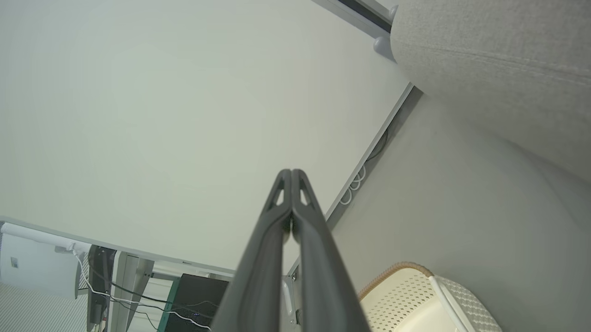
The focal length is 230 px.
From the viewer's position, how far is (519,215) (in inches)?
15.32

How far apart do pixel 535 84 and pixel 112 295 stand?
1.381 m

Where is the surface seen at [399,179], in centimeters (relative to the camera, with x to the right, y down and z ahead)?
(32.2, 4.7, 68.9)

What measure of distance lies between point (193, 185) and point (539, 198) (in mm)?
825

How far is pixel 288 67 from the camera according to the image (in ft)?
1.962

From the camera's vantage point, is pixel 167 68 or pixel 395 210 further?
pixel 395 210

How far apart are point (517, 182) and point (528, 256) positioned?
0.437ft

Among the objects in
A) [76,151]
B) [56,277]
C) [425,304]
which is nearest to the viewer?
[425,304]

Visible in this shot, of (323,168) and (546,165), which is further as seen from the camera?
(323,168)

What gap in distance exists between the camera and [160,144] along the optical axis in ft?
2.112

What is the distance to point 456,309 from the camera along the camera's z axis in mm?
302

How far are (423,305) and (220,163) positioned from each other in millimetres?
633

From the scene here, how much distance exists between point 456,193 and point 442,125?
20.2cm

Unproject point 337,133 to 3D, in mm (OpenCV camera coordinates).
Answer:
(136, -96, 706)

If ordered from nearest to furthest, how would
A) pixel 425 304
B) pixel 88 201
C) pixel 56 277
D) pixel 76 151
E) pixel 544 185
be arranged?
pixel 544 185
pixel 425 304
pixel 76 151
pixel 88 201
pixel 56 277

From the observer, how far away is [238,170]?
717 millimetres

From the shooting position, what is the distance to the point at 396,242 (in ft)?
2.030

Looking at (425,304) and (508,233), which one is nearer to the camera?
(508,233)

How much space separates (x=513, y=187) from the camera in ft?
1.351

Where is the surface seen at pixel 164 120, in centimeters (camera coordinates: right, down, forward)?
(-35.4, -12.0, 61.6)

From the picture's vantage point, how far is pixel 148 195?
71.3 cm

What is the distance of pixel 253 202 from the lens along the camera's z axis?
30.75 inches

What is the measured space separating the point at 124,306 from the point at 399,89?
1.495 metres
